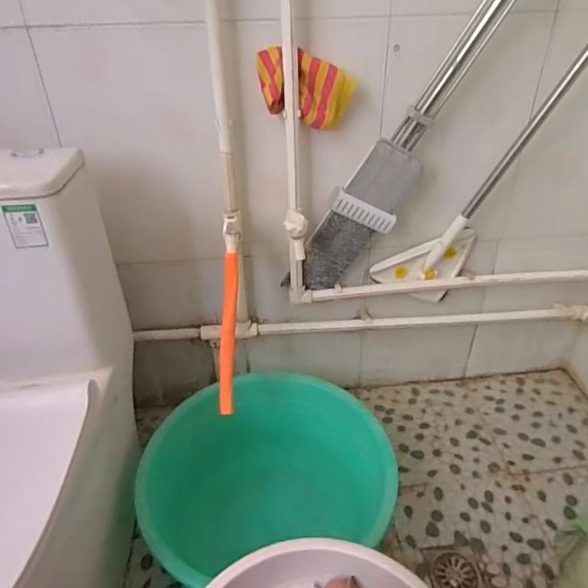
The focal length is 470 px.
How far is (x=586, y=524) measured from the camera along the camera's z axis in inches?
31.93

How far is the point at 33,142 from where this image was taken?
2.798 ft

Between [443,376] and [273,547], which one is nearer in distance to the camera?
[273,547]

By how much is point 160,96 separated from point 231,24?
0.178m

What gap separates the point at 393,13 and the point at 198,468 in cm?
91.7

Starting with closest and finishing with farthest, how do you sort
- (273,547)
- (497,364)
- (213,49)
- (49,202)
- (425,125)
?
(273,547) < (49,202) < (213,49) < (425,125) < (497,364)

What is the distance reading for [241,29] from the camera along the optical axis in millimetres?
798

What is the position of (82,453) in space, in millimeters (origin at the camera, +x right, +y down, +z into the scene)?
(-299, 225, 668)

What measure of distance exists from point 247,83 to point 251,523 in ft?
2.765

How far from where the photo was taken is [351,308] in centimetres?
111.0

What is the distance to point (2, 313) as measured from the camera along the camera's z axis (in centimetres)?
74.9

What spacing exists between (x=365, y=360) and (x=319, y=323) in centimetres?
19.9

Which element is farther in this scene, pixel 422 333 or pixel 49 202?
pixel 422 333

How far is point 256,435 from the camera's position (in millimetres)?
994

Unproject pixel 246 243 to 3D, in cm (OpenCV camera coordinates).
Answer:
(-10.0, -10.8, 100.7)

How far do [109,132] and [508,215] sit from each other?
825 mm

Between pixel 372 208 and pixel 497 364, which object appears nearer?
pixel 372 208

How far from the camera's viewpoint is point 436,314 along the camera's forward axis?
1163 millimetres

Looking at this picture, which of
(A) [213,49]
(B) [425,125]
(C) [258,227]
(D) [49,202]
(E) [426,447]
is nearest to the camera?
(D) [49,202]

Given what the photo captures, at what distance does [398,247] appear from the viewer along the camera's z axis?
3.449 feet

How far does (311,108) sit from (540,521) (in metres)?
0.940

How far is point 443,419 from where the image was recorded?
1.187m

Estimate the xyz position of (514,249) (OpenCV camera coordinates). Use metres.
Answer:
(0.495, -0.100, 1.059)
